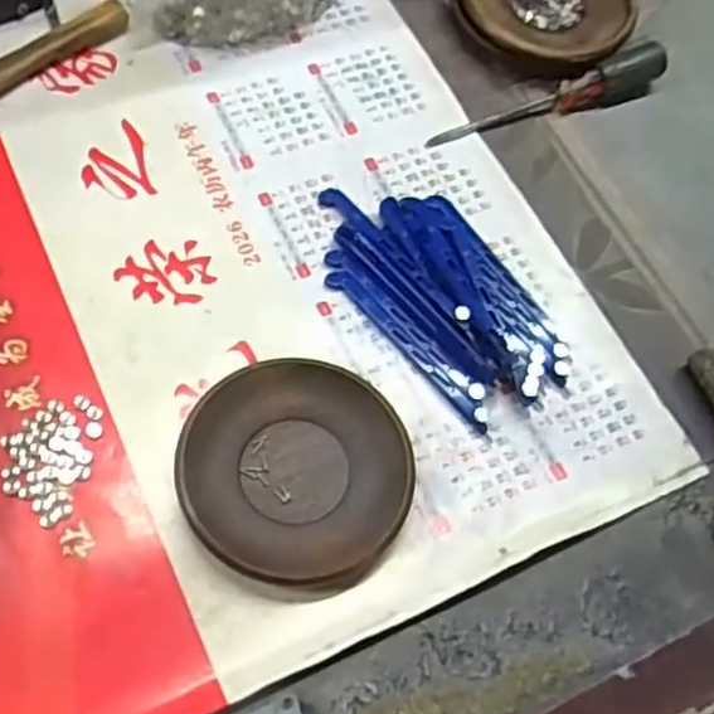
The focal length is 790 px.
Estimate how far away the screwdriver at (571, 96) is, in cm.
50.6
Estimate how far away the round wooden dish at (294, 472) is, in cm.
39.5
